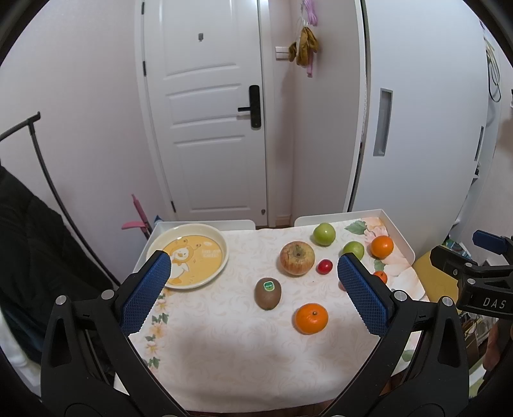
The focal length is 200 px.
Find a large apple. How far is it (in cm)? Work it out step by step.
Location: (297, 258)
Opposite edges: (278, 258), (315, 258)
Apparent size = 315 - 278 = 37 px
Physical size ≈ 7.3 cm
Distance from the camera = focal length · physical size / apparent size = 200 · 7.3 / 37 = 39.5 cm
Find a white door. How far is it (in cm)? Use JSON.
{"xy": [208, 122], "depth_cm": 116.9}
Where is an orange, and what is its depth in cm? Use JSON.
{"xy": [312, 318], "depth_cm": 26.1}
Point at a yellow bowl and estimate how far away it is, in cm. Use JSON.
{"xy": [192, 255], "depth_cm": 43.7}
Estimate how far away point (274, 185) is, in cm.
143.1
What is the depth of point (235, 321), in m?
0.302
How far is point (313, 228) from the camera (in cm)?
50.1
